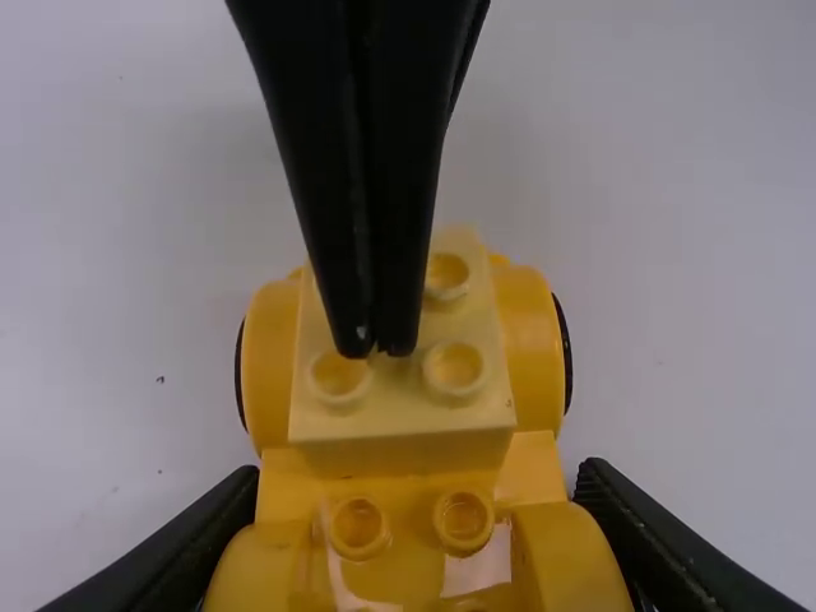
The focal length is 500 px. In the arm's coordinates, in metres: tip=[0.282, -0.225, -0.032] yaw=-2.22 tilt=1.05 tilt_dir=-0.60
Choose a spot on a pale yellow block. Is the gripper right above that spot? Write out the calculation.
Pale yellow block: at (400, 426)
Going straight down, the gripper lands at: (421, 491)
Error right in the image: about -0.001 m
Error up in the image: about 0.003 m
Image right, in the arm's axes = (cos(yaw), sin(yaw)) = (cos(-2.22), sin(-2.22)) = (-0.605, -0.797)
Image up, in the arm's axes = (-sin(yaw), cos(yaw)) = (0.797, -0.605)
Move = error right * image right + error up * image up = -0.001 * (-0.605, -0.797) + 0.003 * (0.797, -0.605) = (0.003, -0.001) m
Target = tip + move = (0.282, -0.225) + (0.003, -0.001) = (0.285, -0.226) m
Length of the move = sqrt(0.003^2 + (-0.001)^2) = 0.003 m
Lined up (within 0.02 m)? 0.003 < 0.02, so yes
